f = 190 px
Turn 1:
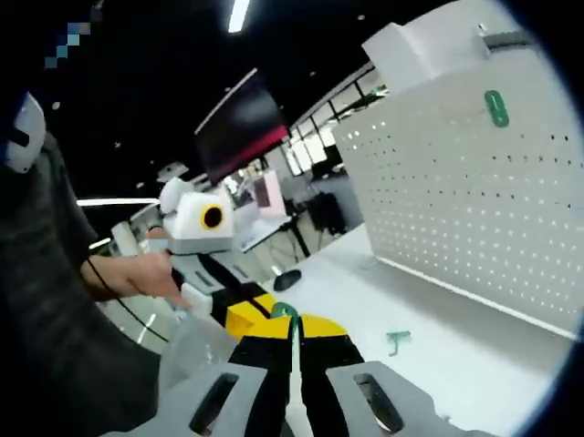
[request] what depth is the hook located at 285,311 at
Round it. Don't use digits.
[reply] thirteen centimetres
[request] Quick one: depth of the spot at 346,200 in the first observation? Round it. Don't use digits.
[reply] two hundred forty-nine centimetres
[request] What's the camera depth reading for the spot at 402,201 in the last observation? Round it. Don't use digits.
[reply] thirty-three centimetres
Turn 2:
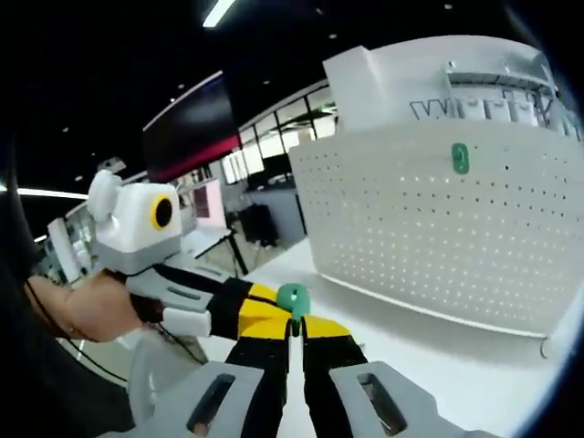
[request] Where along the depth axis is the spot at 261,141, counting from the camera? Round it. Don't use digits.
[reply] four hundred eighty-seven centimetres
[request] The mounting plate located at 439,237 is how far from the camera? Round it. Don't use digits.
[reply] twenty-six centimetres
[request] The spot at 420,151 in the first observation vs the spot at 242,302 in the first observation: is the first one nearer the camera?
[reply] no
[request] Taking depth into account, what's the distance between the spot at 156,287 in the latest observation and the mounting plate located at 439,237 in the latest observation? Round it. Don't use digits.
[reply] thirty-seven centimetres
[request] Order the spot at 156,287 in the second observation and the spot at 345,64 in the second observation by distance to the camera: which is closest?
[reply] the spot at 156,287 in the second observation
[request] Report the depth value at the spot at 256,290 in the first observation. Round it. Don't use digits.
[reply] seventeen centimetres
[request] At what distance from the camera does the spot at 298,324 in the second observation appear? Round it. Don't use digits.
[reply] twelve centimetres
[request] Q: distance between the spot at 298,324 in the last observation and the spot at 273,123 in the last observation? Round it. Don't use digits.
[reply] five hundred centimetres
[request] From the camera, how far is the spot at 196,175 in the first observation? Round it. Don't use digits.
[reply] four hundred ninety-nine centimetres
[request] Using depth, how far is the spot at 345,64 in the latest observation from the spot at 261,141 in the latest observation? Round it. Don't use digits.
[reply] three hundred thirty-three centimetres
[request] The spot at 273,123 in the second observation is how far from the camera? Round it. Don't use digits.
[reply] four hundred thirty-two centimetres
